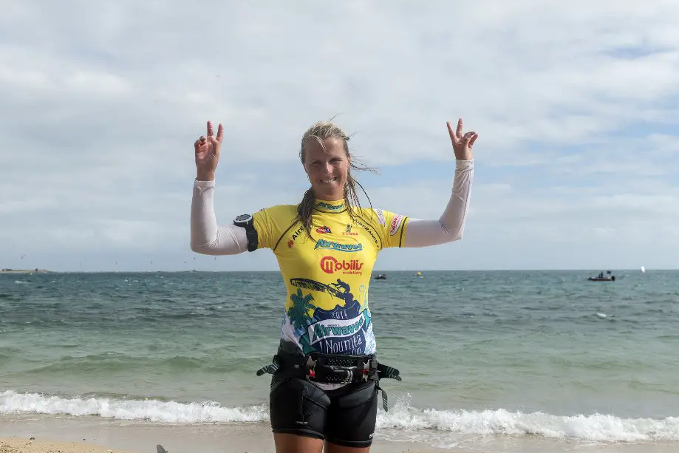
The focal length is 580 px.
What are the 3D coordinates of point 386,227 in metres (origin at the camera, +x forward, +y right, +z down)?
(2.74, 0.22, 0.00)

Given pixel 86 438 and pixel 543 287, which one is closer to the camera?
pixel 86 438

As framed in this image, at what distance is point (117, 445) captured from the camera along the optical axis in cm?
703

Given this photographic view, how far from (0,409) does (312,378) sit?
320 inches

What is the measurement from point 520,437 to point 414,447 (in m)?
1.58

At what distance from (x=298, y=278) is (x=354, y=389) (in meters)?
0.53

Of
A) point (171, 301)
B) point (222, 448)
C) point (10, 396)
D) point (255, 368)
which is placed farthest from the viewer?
point (171, 301)

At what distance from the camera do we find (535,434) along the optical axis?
7760mm

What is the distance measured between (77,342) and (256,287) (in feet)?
136

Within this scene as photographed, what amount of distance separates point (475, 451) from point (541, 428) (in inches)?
55.0

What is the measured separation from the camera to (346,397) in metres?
2.41

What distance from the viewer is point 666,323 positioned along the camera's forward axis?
21860 mm

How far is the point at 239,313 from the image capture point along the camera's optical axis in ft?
80.6

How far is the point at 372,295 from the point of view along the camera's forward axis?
129 feet

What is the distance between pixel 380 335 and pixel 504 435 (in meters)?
9.60

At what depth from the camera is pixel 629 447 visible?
24.0ft

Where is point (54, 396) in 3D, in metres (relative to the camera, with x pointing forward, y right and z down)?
(9.30, -4.64, 2.77)

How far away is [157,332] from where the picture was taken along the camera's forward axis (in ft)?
58.8

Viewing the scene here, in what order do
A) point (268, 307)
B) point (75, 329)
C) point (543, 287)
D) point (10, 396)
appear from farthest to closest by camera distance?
1. point (543, 287)
2. point (268, 307)
3. point (75, 329)
4. point (10, 396)

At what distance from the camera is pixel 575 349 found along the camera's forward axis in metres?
14.7

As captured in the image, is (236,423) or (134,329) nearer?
(236,423)

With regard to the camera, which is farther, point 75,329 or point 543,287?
point 543,287

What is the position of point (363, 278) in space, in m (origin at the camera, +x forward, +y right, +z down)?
(2.57, 0.11, 0.23)
